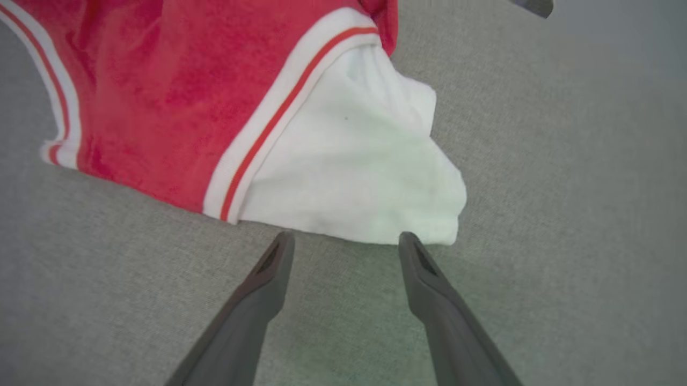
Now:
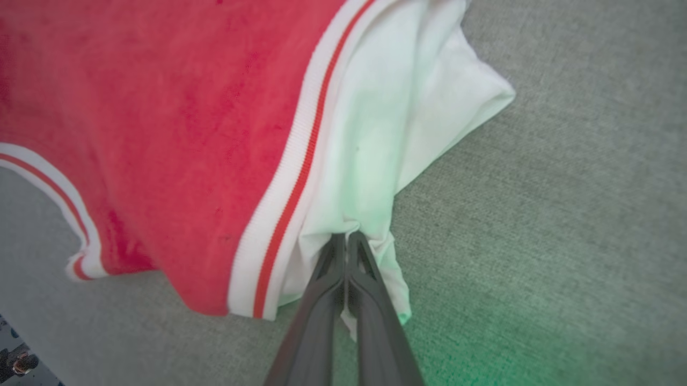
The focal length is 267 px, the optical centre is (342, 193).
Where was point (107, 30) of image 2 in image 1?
out of view
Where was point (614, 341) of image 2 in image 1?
out of view
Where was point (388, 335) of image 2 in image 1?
on the gripper
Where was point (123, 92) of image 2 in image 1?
out of view
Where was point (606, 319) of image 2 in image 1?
out of view
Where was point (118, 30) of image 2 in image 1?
out of view
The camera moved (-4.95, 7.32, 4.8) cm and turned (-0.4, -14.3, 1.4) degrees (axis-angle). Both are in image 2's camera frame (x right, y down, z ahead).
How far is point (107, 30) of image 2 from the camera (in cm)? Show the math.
In image 1: out of view, so can't triangulate
Estimated depth ≈ 12.1 cm
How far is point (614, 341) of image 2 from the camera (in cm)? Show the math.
In image 1: out of view, so can't triangulate
Estimated depth ≈ 7.3 cm
